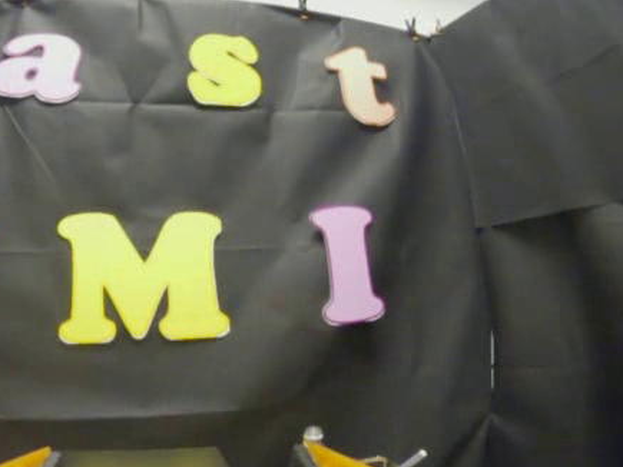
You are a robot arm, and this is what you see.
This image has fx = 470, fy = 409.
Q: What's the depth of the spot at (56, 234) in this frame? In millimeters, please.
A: Roughly 863 millimeters from the viewpoint.
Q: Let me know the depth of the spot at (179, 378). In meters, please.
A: Maybe 0.852 meters.
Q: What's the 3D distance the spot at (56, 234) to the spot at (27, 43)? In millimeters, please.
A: Straight line: 626 millimeters.
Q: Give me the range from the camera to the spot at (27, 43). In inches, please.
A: 38.2 inches.
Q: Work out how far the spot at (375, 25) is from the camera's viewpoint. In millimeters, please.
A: Roughly 1425 millimeters.
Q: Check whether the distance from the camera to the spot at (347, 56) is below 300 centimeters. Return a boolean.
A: True
